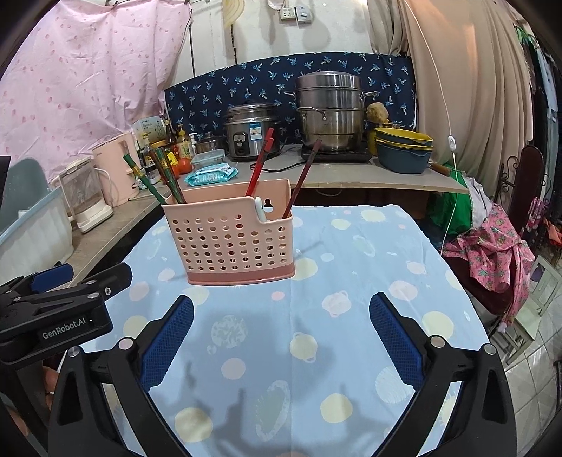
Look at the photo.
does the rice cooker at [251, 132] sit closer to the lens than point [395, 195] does Nope
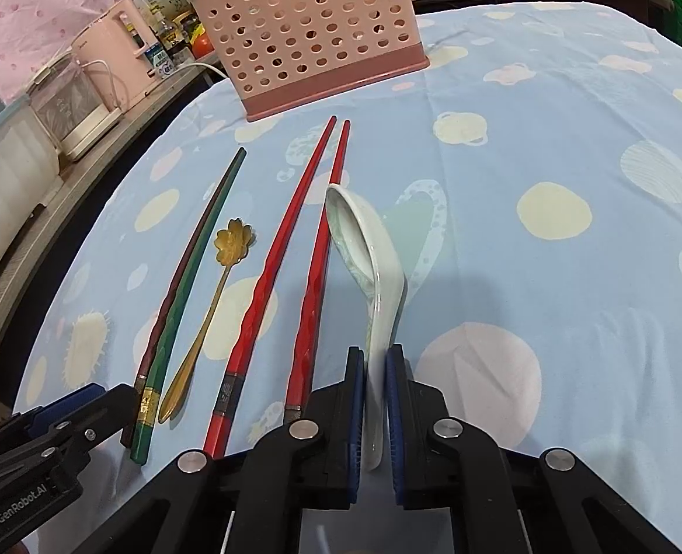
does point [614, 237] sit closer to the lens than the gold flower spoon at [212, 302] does Yep
